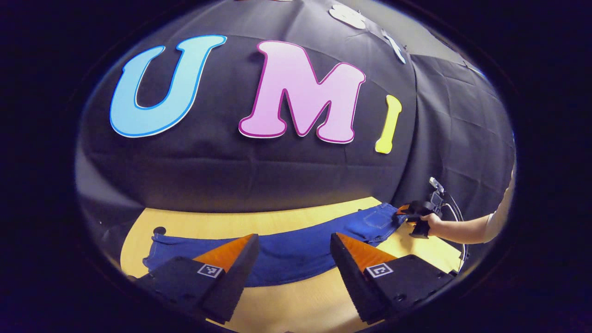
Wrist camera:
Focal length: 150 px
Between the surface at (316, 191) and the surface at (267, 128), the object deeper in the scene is the surface at (316, 191).
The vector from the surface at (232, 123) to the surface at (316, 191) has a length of 37 centimeters.
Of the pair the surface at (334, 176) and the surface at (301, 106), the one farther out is the surface at (334, 176).
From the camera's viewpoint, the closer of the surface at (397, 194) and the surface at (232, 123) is the surface at (232, 123).
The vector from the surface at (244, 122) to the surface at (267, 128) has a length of 6 centimeters.
